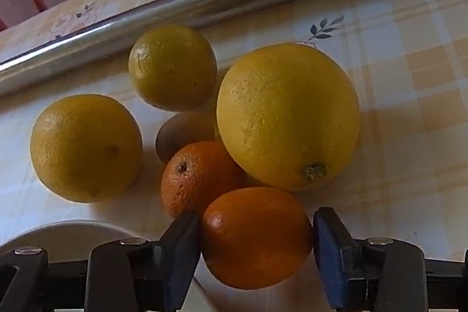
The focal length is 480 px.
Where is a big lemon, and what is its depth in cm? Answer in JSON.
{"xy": [287, 103], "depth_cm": 16.9}
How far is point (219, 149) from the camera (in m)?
0.20
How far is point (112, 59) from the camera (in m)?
0.33
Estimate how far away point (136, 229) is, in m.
0.22
